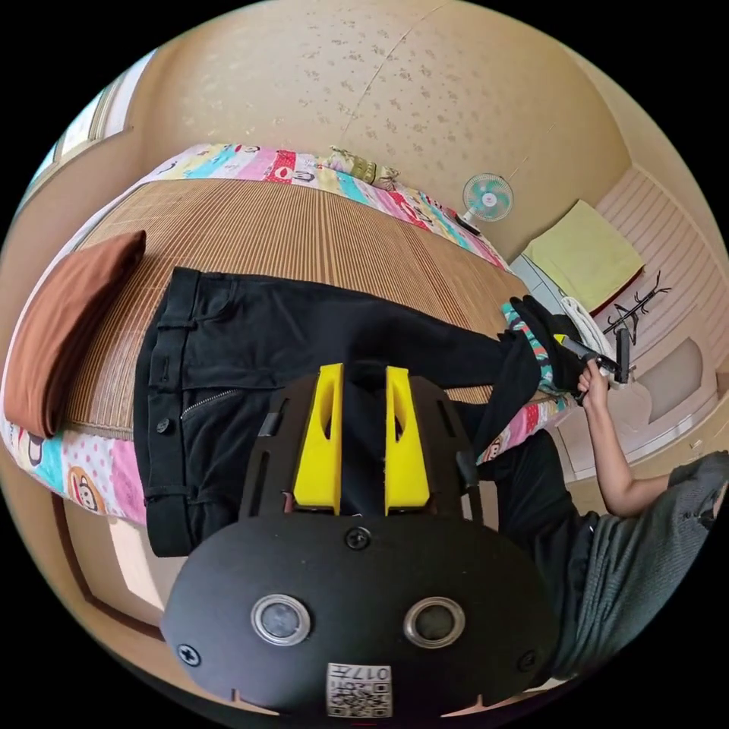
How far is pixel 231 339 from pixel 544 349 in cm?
93.6

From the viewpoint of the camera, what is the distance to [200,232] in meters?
0.360

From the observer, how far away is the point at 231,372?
10.32 inches

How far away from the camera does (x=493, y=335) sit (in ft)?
2.147

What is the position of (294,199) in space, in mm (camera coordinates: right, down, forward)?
(-258, -613, 585)

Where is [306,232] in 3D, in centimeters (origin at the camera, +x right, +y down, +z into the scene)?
(-16.7, -38.5, 50.3)

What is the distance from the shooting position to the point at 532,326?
0.682 meters

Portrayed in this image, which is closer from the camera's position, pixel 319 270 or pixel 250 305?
pixel 250 305

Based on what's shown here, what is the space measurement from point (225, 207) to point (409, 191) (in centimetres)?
144.6

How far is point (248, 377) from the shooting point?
27.0 centimetres

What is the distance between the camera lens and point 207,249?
34.9 cm

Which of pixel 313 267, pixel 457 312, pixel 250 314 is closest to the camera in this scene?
pixel 250 314

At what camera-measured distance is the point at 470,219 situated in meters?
1.427

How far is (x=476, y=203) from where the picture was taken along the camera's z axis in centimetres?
125.6

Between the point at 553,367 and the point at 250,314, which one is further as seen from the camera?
the point at 553,367

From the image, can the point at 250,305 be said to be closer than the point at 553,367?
Yes

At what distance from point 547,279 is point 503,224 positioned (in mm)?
782

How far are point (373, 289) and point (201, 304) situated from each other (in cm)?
37.0

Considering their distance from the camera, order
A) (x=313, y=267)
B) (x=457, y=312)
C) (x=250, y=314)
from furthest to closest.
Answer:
(x=457, y=312), (x=313, y=267), (x=250, y=314)

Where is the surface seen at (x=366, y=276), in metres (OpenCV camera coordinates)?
(-0.001, -0.240, 0.507)

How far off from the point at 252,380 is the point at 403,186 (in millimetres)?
1843

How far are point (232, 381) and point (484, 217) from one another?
2.016m

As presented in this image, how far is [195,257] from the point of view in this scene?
1.074 feet
